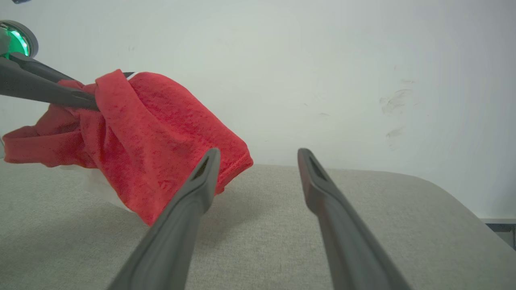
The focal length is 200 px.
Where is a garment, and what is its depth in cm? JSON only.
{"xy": [144, 140], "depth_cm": 17.0}
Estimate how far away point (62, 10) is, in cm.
52.1
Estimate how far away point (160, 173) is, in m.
0.18
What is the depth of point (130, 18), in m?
0.51
